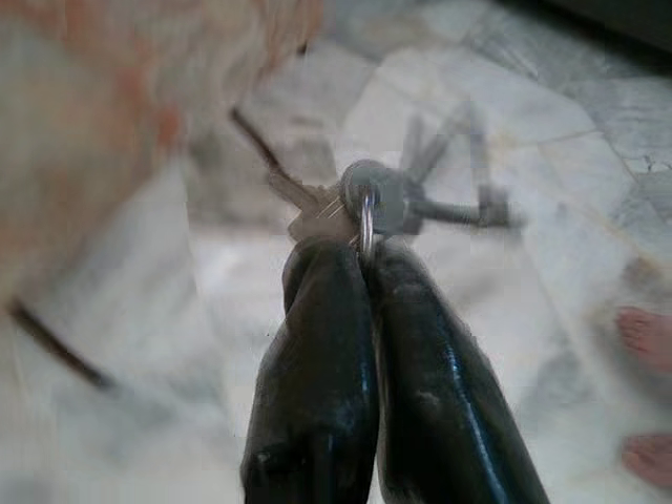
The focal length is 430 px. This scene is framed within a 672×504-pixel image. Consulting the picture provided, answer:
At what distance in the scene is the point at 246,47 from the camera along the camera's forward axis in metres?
0.624

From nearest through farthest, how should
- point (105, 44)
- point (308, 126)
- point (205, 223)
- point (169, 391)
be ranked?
point (105, 44), point (169, 391), point (205, 223), point (308, 126)

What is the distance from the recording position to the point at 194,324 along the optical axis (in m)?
0.761

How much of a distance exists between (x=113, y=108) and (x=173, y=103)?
0.288ft

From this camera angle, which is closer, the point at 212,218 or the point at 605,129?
the point at 212,218

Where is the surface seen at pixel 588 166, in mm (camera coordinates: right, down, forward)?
(577, -172, 929)

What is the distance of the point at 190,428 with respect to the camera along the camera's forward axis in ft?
2.207

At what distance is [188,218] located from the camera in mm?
854

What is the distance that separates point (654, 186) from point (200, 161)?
99.6 cm

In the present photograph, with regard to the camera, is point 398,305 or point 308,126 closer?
point 398,305

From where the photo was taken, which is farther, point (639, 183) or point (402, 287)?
point (639, 183)

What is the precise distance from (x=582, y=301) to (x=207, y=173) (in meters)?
0.800

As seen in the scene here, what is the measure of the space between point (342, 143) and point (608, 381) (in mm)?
700

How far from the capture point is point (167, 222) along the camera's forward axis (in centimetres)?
85.2

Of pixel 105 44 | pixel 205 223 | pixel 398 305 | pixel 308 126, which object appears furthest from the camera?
pixel 308 126

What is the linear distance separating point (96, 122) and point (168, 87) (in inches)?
4.15

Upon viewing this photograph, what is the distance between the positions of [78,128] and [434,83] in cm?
82.4

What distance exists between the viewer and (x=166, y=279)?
2.631ft

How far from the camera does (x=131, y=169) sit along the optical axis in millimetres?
559

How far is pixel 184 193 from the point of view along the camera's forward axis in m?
0.878

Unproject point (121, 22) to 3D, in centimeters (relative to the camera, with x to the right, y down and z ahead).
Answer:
(-22.0, -23.4, 44.8)

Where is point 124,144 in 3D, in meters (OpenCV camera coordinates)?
(-0.257, -0.124, 0.529)

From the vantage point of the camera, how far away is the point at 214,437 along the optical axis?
0.665 metres
